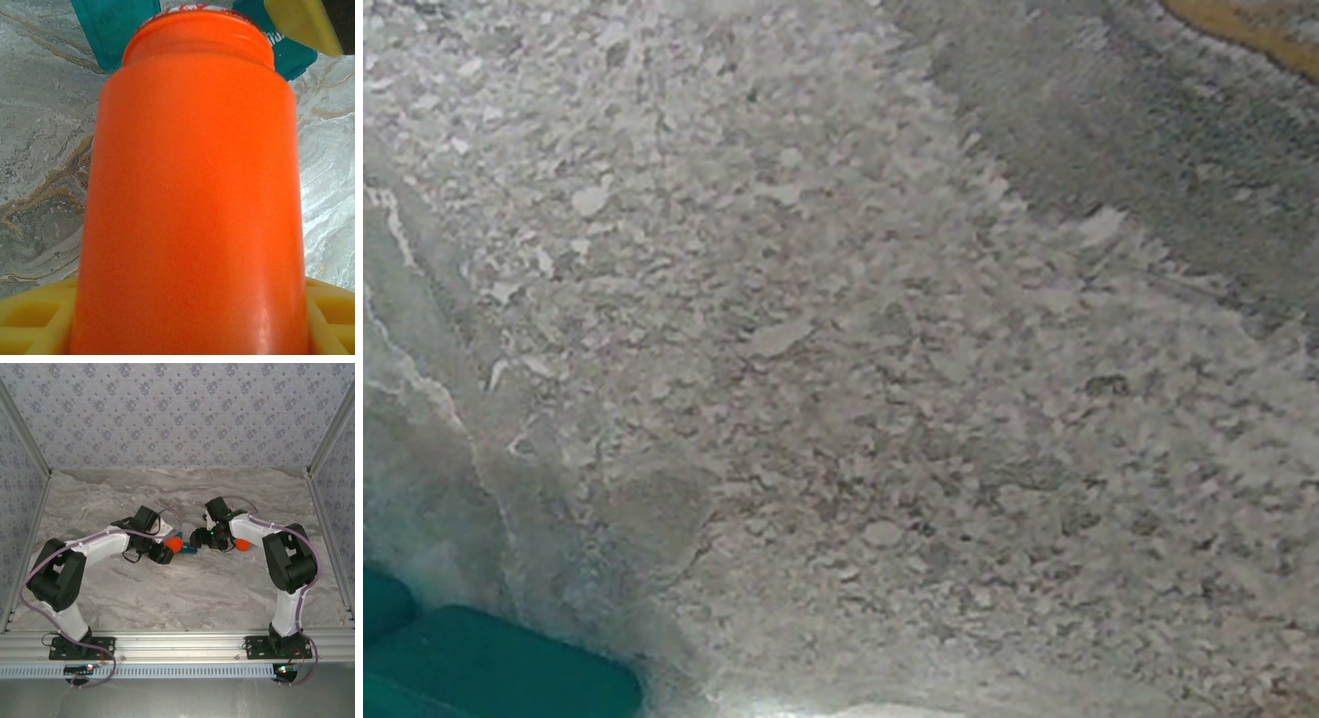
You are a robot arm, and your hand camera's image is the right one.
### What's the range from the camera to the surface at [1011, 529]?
9.4 cm

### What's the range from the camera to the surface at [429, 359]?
10.9 cm

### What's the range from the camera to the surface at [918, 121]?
9.1 cm

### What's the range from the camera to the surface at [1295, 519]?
8.7 cm

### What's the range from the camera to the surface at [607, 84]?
9.9 cm

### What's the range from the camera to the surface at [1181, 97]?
8.5 cm

